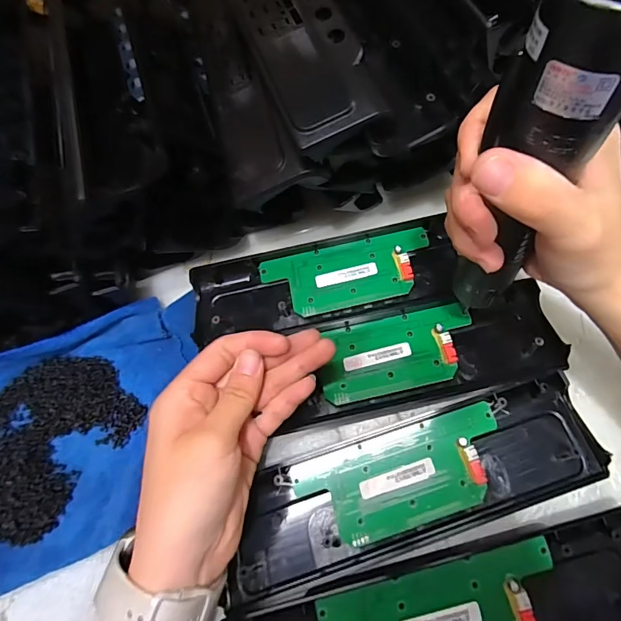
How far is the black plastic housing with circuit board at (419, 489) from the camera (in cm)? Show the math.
Edges: (229, 601), (610, 455)
Physical span ≈ 26.6 cm
Span in the image = √((610 - 229)² + (601 - 455)²) = 408 px
Focal length ≈ 430 px
Distance from the camera = focal length · physical span / span in the image = 430 · 26.6 / 408 = 28.0 cm
